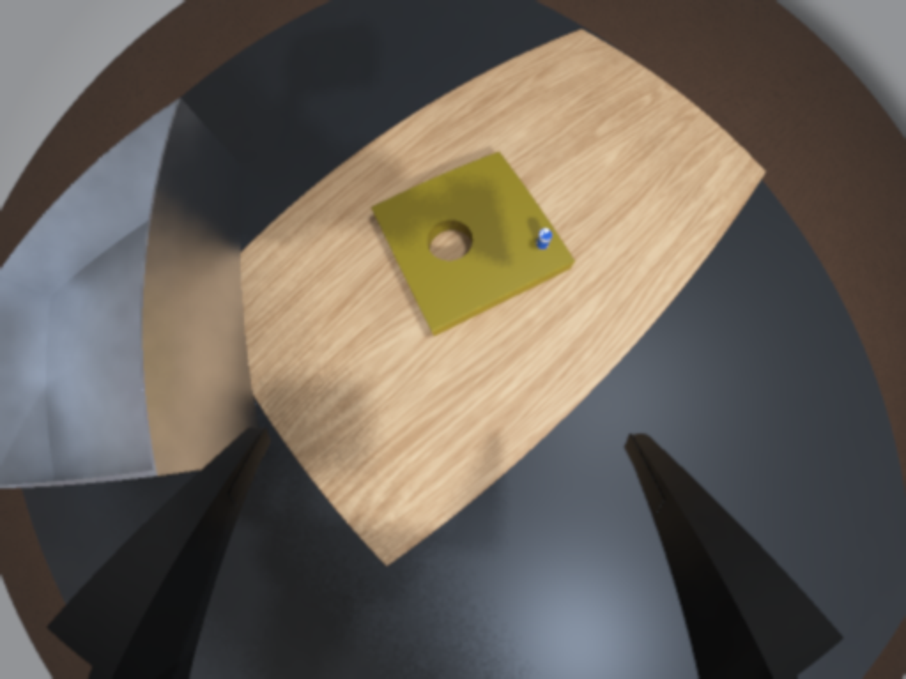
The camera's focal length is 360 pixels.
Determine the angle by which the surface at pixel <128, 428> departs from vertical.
Approximately 90 degrees.

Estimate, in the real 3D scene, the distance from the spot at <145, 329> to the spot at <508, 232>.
Approximately 189 millimeters.

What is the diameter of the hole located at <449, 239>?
Approximately 25 millimeters.

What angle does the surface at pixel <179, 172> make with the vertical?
Approximately 0 degrees.

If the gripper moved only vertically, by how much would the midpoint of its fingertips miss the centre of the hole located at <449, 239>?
Approximately 101 millimeters.

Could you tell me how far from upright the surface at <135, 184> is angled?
Approximately 0 degrees.

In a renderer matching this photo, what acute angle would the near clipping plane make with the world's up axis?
Approximately 78 degrees.

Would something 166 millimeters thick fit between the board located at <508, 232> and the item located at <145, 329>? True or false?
False.

